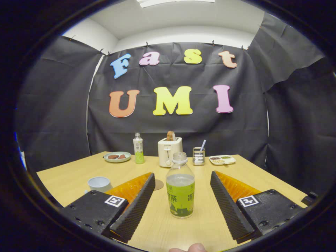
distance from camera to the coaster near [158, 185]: 37.9 cm
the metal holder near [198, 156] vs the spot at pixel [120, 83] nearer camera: The metal holder near [198, 156]
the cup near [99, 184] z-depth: 22.3 cm
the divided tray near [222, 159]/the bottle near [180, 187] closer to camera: The bottle
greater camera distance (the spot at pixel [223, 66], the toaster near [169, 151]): The spot at pixel [223, 66]
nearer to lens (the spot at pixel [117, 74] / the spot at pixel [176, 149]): The spot at pixel [176, 149]
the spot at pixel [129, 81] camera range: 98.7 cm
